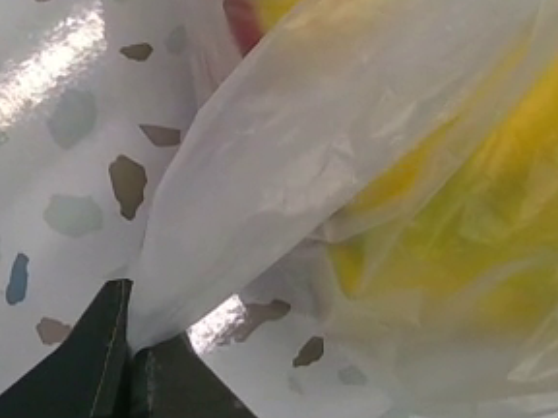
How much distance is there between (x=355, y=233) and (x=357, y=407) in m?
0.108

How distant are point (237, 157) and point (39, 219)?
0.120 metres

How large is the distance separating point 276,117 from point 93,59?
119mm

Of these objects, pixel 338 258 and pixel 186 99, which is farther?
pixel 186 99

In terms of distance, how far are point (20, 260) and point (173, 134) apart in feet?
0.210

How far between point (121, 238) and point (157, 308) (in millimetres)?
123

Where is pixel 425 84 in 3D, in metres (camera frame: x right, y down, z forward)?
(0.026, -0.023, 0.142)

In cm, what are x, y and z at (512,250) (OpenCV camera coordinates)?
(5.5, 1.0, 18.9)

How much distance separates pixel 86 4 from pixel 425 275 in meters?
0.134

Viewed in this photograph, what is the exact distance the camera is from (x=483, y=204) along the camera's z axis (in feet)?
0.599

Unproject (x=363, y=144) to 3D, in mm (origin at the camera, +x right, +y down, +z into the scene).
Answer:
(15, -12, 138)

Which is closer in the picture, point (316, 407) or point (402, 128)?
point (402, 128)

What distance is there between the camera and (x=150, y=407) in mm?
86

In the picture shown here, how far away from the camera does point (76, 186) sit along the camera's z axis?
237 mm

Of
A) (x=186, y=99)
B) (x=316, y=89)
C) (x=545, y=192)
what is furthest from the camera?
(x=186, y=99)

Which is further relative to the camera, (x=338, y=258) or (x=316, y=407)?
(x=316, y=407)

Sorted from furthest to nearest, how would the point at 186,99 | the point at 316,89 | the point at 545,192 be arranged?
1. the point at 186,99
2. the point at 545,192
3. the point at 316,89

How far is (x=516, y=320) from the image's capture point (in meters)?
0.197

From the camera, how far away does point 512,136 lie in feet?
0.571

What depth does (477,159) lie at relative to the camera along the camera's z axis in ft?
0.576

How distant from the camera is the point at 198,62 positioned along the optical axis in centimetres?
24.3

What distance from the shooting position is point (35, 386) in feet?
0.302

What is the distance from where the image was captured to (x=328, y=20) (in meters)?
0.147
